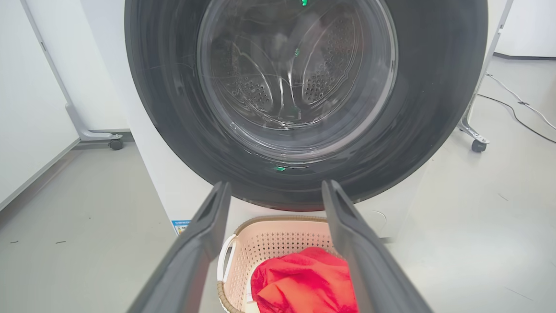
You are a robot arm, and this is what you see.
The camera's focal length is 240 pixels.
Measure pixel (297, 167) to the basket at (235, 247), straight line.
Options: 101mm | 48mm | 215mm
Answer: 215mm
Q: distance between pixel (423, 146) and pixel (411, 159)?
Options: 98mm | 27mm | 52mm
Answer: 27mm
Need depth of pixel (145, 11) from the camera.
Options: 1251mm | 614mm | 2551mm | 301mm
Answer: 301mm
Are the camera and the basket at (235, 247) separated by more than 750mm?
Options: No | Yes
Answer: No
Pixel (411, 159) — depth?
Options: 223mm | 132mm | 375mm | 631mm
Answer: 375mm
